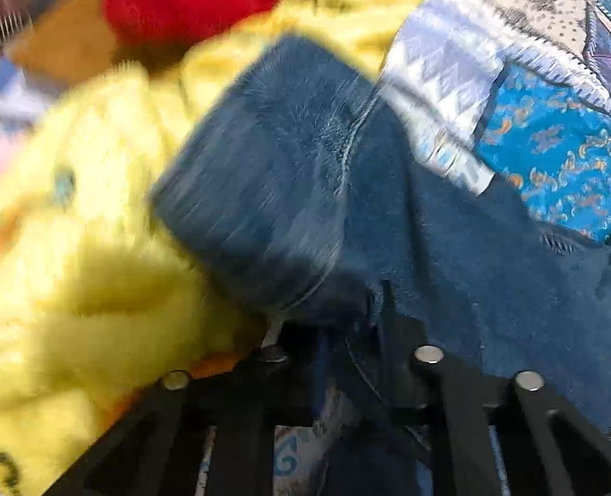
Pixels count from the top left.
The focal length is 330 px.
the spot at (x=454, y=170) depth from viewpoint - 0.167 meters
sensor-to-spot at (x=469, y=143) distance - 0.185 meters
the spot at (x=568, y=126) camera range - 0.185 meters
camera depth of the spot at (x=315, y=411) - 0.067 meters
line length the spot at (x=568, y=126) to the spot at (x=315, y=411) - 0.271 meters
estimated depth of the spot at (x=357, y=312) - 0.093 meters
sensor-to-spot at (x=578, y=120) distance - 0.182 meters
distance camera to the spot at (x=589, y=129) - 0.181 meters
